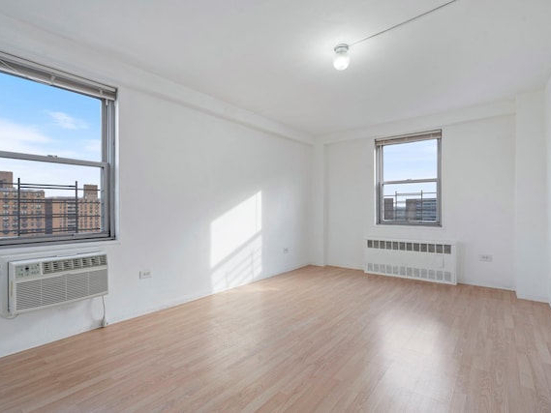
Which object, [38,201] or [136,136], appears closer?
[38,201]

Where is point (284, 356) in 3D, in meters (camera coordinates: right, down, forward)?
(0.08, 1.29, 2.48)

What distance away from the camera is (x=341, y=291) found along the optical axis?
4.36 metres

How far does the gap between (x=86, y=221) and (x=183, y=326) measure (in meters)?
1.55

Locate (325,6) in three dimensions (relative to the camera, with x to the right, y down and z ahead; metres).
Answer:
(0.40, -1.58, 2.26)

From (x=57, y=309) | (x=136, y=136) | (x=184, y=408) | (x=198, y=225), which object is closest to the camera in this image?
(x=184, y=408)

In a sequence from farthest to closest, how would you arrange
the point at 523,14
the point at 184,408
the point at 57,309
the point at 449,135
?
the point at 449,135, the point at 57,309, the point at 523,14, the point at 184,408

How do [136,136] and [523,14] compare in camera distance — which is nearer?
[523,14]

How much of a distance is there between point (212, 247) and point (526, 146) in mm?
4649

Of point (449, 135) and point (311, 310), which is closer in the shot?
point (311, 310)

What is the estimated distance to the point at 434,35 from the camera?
261 centimetres

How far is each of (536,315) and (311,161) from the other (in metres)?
4.47

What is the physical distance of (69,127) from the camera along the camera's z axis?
119 inches

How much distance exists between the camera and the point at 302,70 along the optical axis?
332 cm

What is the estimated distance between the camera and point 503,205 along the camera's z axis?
14.6ft

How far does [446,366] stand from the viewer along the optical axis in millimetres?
2308

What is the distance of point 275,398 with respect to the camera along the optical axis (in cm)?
193

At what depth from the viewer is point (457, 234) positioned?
4.81m

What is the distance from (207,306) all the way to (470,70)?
4250mm

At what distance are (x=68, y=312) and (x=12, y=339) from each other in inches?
17.1

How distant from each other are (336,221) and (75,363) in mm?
4927

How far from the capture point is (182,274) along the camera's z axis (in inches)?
151

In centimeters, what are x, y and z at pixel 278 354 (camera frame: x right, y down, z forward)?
(3, 129, 251)
